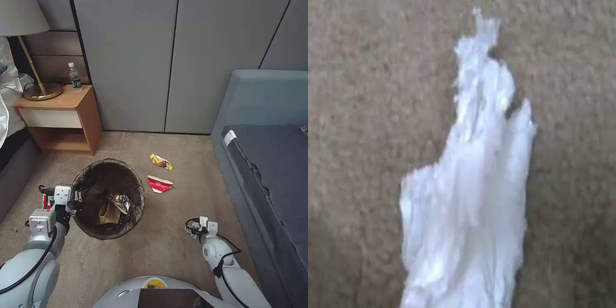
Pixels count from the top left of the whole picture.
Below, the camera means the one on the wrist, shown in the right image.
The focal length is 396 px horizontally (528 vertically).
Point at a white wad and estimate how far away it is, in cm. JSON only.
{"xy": [458, 281], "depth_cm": 12.6}
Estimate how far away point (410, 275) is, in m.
0.130
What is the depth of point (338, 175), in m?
0.140
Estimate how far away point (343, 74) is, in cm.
14.3
